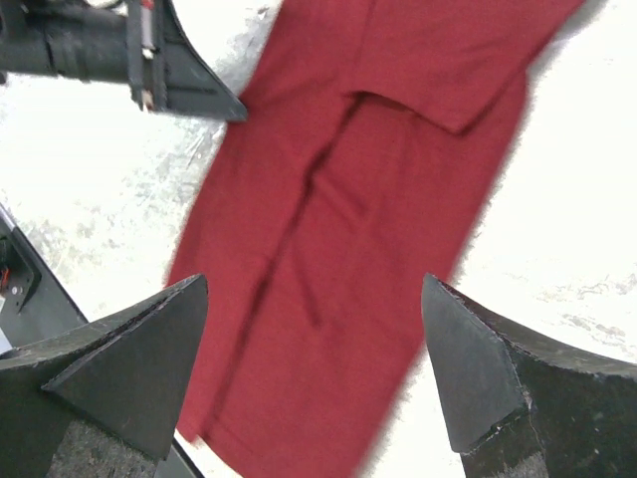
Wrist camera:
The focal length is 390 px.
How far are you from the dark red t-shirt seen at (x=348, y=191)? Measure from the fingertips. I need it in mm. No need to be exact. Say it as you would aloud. One hundred eighty-seven millimetres
